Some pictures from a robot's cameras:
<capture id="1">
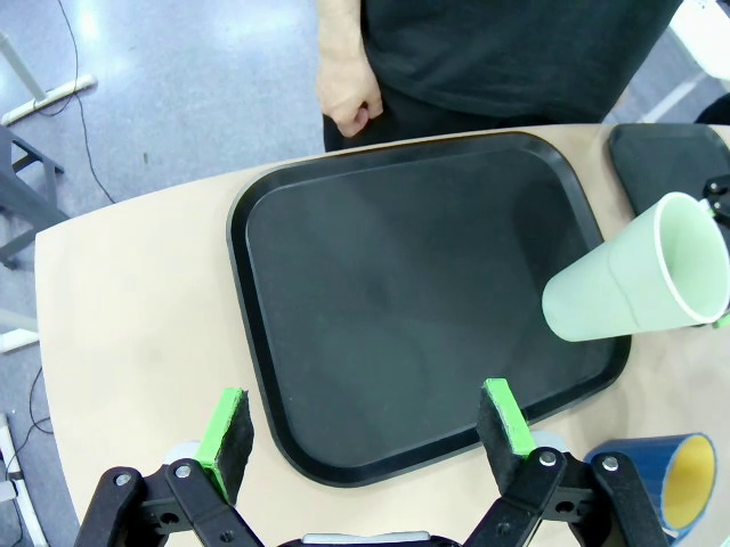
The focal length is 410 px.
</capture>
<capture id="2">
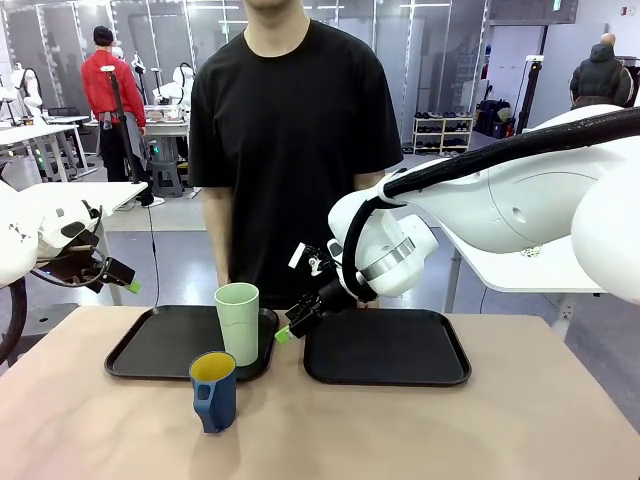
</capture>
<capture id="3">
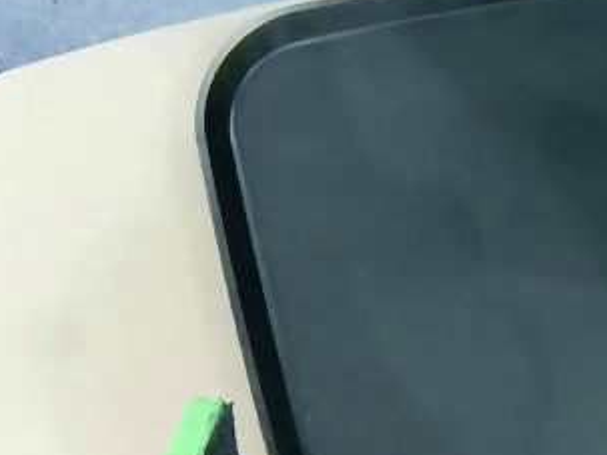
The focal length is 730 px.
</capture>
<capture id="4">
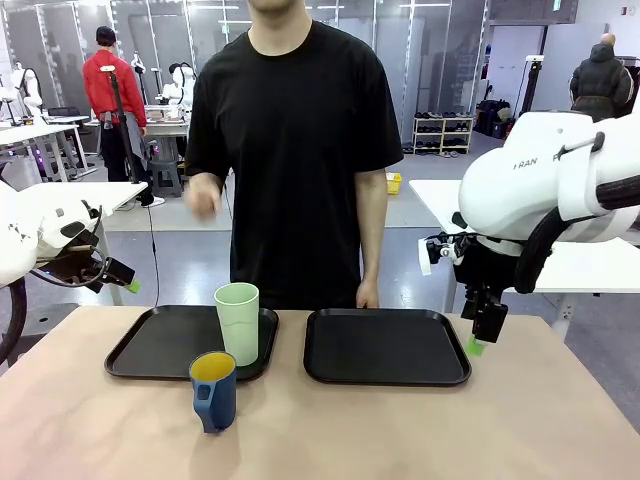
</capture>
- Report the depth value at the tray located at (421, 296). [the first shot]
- 13.4 in
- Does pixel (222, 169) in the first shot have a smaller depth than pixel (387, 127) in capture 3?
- Nope
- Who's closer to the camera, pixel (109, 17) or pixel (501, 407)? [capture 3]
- Pixel (501, 407)
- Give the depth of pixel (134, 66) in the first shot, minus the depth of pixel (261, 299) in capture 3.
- 40.6 in
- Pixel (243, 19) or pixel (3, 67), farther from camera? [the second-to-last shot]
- Pixel (3, 67)
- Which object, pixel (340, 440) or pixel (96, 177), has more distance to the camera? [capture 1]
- Pixel (96, 177)
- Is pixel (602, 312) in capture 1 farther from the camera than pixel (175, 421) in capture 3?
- Nope
